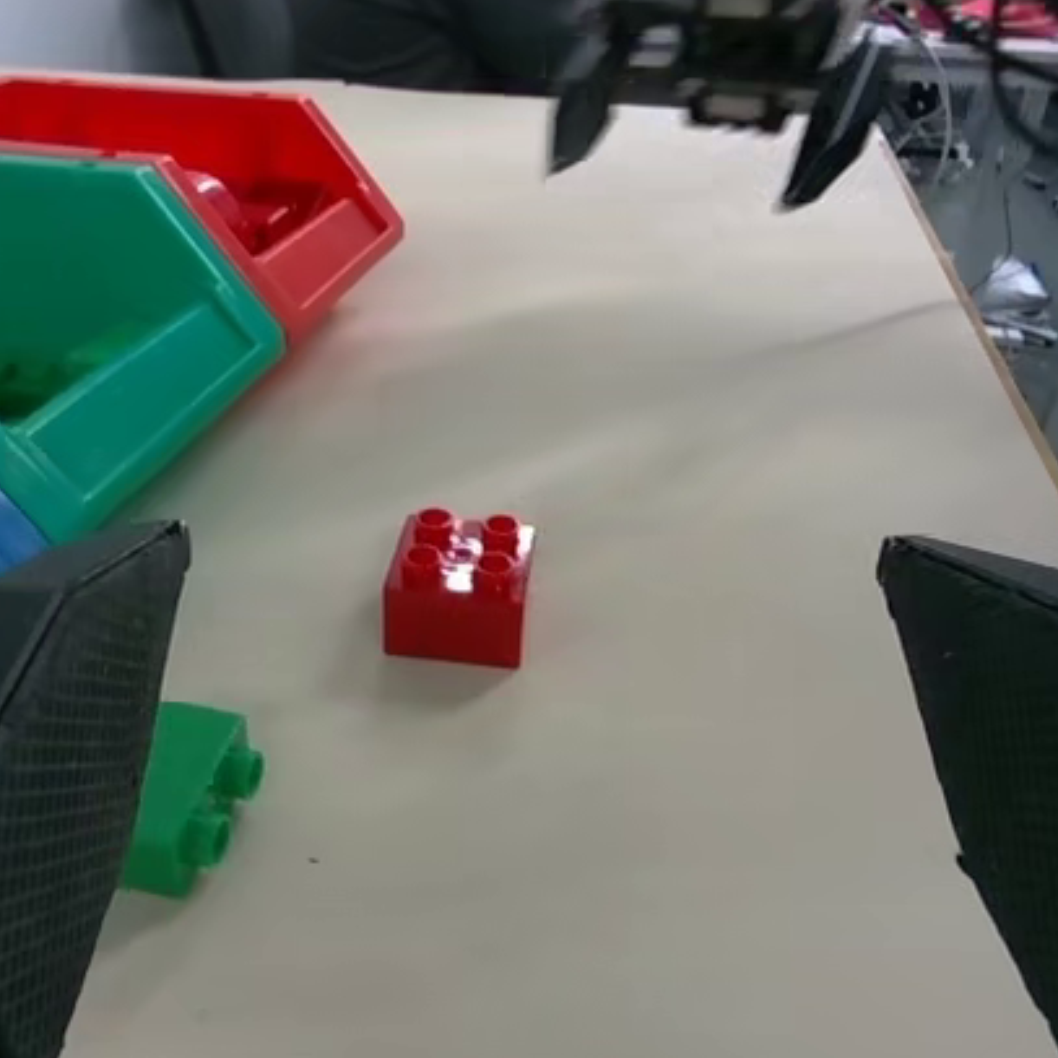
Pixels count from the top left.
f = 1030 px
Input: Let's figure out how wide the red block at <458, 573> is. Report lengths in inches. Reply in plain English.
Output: Close to 1.2 inches.
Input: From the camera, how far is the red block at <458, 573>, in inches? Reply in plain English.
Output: It's 8.9 inches away.
